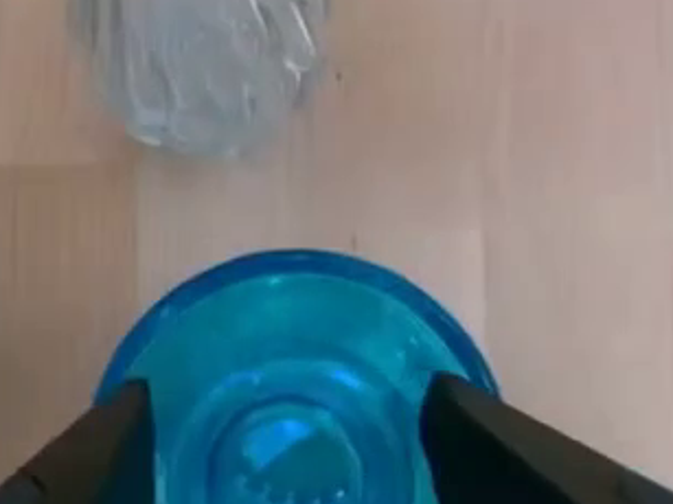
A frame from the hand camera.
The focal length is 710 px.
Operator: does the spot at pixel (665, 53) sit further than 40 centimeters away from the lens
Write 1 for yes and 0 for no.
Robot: 0
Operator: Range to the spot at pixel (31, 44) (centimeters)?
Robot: 20.1 centimeters
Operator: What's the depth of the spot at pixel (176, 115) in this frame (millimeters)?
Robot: 199 millimeters
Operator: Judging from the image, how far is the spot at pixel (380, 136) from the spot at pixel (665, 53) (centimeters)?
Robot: 7.5 centimeters
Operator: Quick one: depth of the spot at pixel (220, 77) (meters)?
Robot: 0.200 meters
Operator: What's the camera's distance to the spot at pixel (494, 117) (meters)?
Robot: 0.200 meters
